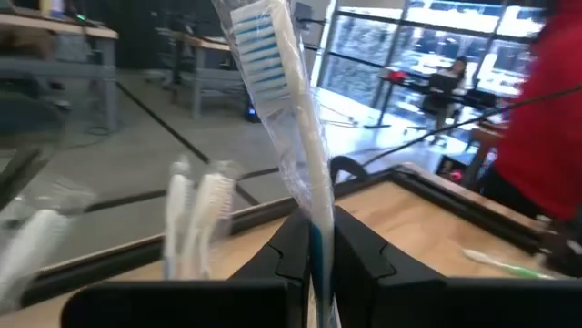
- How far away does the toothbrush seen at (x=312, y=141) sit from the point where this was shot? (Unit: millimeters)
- approximately 87 millimetres
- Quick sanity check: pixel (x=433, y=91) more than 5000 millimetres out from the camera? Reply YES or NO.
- NO
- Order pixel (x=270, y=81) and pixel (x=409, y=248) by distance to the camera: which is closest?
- pixel (x=270, y=81)
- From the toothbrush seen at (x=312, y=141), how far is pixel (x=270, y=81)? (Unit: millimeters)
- approximately 23 millimetres
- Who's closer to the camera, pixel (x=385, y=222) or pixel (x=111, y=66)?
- pixel (x=385, y=222)
